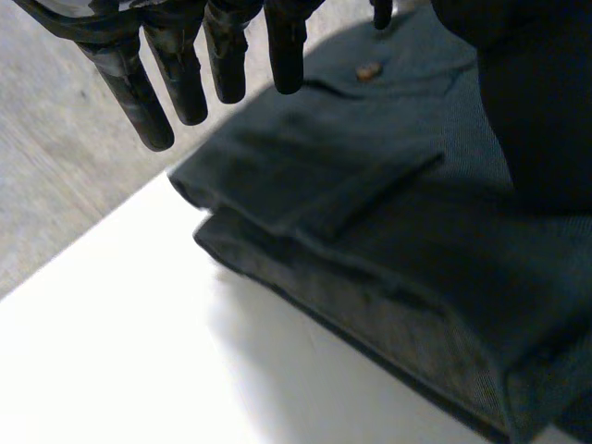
> Which is farther away in this picture, the point at column 128, row 176 or the point at column 60, row 280? Tell me briefly.
That would be the point at column 128, row 176.
> Next, the distance between the point at column 67, row 246 and the point at column 103, row 230. Tell me briefly.
Roughly 8.9 centimeters.
> Can you tell how far the point at column 103, row 230 is from the camera? Tell me briefly.
Close to 47.9 centimeters.
